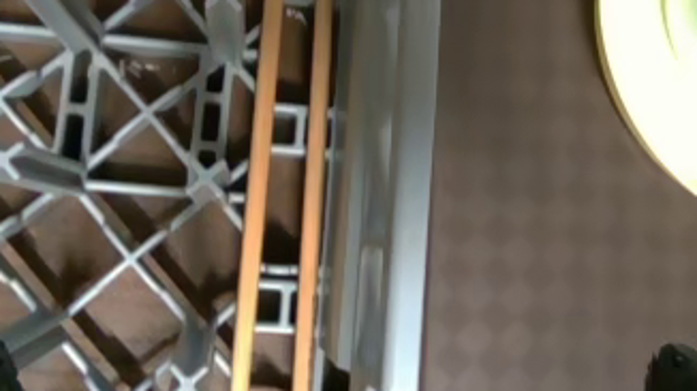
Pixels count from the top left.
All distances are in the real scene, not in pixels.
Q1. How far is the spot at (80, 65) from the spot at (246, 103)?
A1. About 0.065 metres

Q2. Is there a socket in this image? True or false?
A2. False

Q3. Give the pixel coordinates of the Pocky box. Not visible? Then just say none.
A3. none

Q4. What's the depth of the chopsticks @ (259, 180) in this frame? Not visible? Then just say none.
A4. About 0.259 metres

